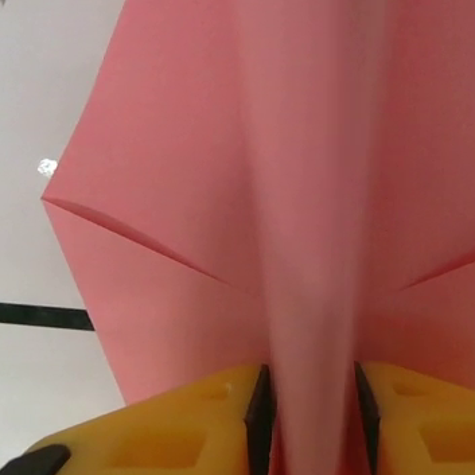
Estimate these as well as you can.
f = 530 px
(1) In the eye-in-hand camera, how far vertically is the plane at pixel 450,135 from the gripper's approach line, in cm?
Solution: 4.3 up
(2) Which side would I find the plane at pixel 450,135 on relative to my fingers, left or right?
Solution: right
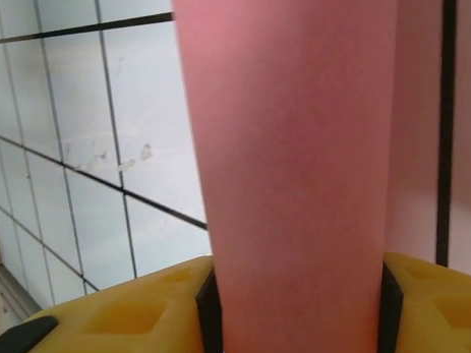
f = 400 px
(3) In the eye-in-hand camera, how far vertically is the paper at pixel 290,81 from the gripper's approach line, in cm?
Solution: 5.2 up
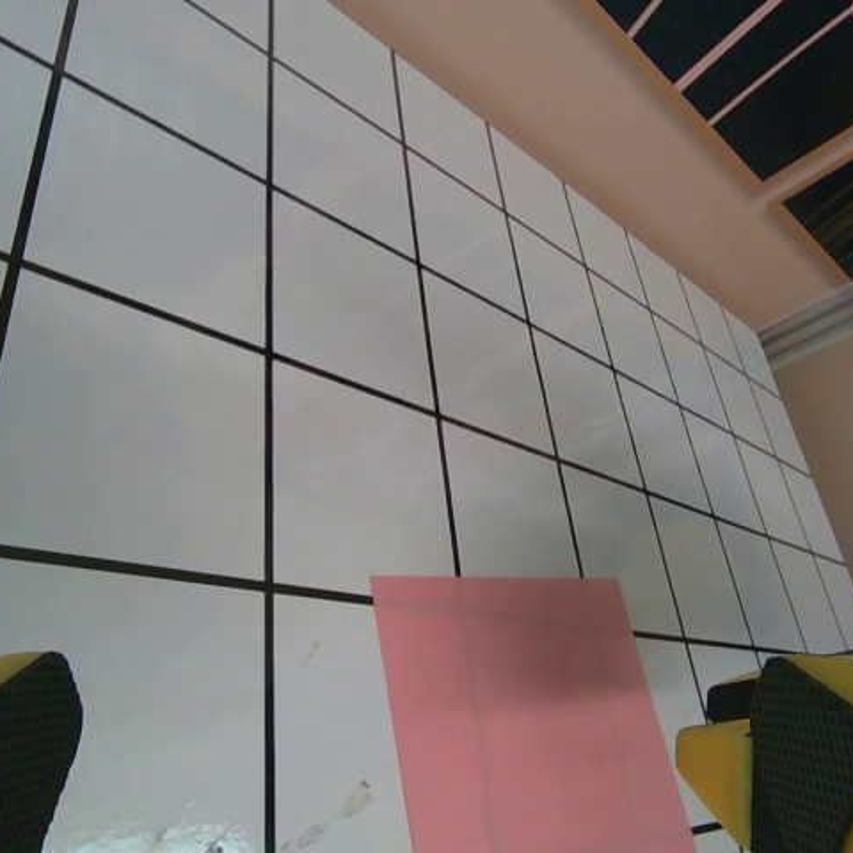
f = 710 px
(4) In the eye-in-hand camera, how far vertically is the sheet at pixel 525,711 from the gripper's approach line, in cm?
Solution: 17.9 down
